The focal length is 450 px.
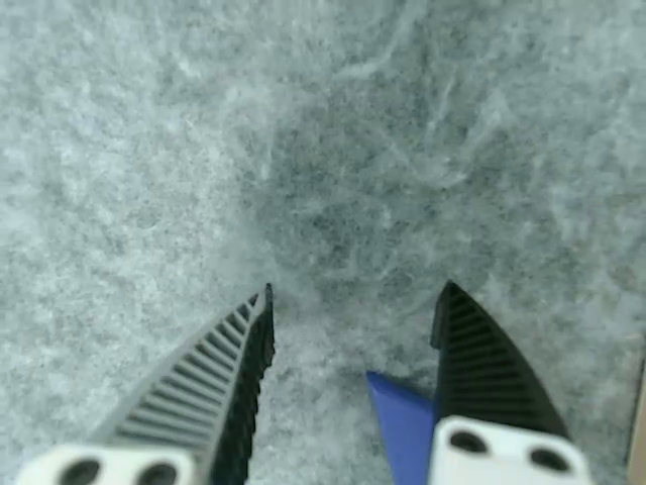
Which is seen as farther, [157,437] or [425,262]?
[425,262]

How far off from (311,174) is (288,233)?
0.058 ft

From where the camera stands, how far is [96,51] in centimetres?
11.5

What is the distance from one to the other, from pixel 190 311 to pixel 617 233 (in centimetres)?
12.3

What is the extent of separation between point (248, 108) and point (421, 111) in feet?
0.147

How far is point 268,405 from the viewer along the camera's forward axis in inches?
5.44

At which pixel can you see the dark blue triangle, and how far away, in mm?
[403, 425], 128 mm

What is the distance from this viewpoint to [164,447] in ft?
0.246

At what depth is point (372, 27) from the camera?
0.376 ft

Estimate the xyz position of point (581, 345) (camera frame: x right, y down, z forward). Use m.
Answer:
(0.078, 0.030, 0.136)

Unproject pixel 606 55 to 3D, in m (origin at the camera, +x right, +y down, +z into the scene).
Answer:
(0.073, -0.049, 0.117)

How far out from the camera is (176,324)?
0.432 ft

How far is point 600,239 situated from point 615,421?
0.197 feet

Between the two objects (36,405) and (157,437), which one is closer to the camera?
(157,437)

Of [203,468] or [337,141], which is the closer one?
[203,468]

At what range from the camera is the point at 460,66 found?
11.7cm

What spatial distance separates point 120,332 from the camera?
13.2 cm

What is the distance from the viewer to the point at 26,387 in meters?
0.136
